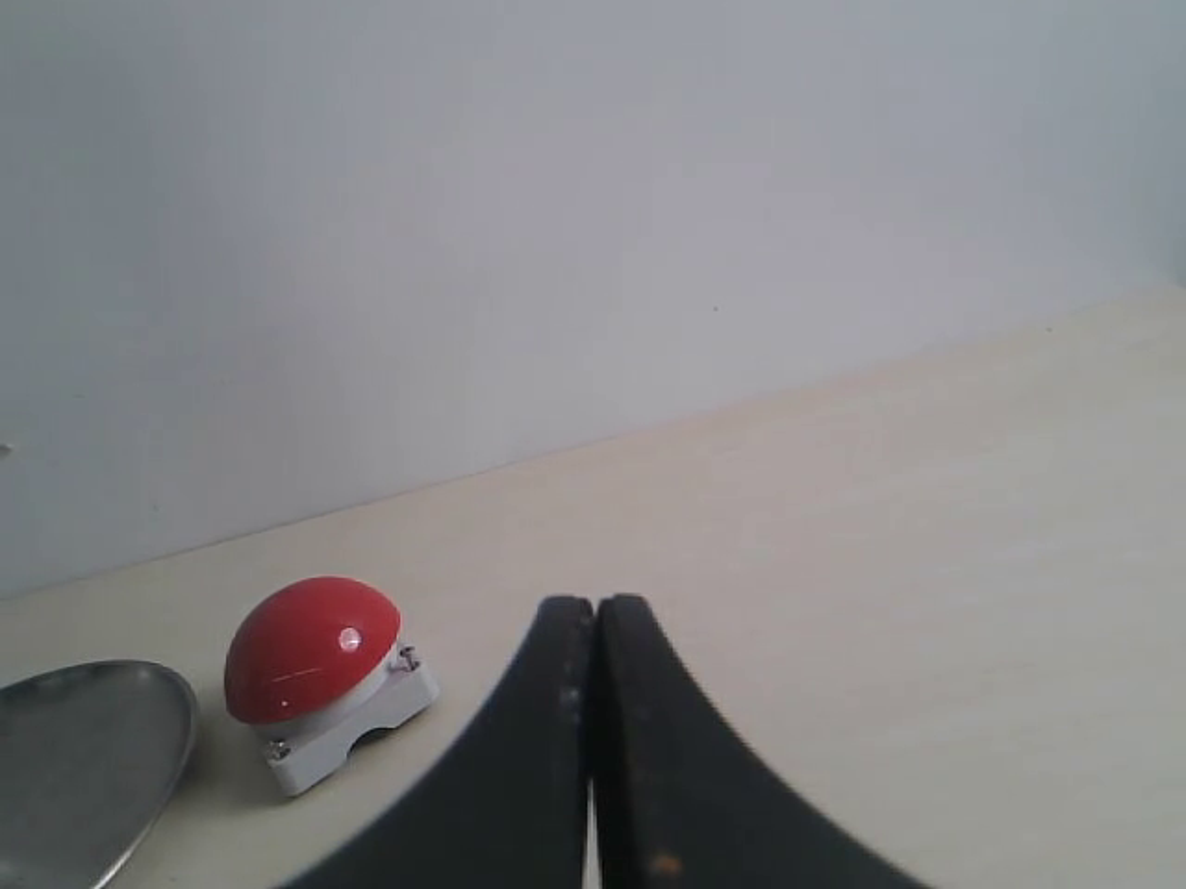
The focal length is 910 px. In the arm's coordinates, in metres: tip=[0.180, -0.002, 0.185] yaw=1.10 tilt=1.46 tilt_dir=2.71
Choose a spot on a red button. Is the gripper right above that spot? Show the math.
Red button: pixel (314, 647)
Where the gripper would land: below the image
Error right in the image ~ -0.187 m
Error up in the image ~ 0.249 m
Image right, in the arm's axes = (cos(yaw), sin(yaw)) = (cos(1.10), sin(1.10)) = (0.454, 0.891)
Image up, in the arm's axes = (-sin(yaw), cos(yaw)) = (-0.891, 0.454)
Move = error right * image right + error up * image up = -0.187 * (0.454, 0.891) + 0.249 * (-0.891, 0.454) = (-0.307, -0.054) m
Goal = tip + move = (0.180, -0.002) + (-0.307, -0.054) = (-0.127, -0.056) m
Length of the move = sqrt((-0.307)**2 + (-0.054)**2) = 0.312 m
Lined up (within 0.02 m)? 0.312 >= 0.02, so no
